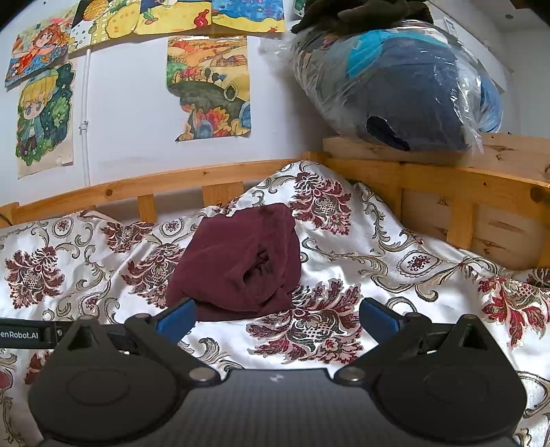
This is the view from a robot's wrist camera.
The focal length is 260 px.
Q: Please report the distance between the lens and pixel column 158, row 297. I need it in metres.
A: 0.413 meters
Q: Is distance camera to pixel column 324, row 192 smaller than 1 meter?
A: Yes
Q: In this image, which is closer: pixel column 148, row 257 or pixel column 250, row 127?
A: Pixel column 148, row 257
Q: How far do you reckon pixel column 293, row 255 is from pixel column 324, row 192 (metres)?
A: 0.225 meters
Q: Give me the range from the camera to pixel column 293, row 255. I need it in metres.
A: 0.417 meters
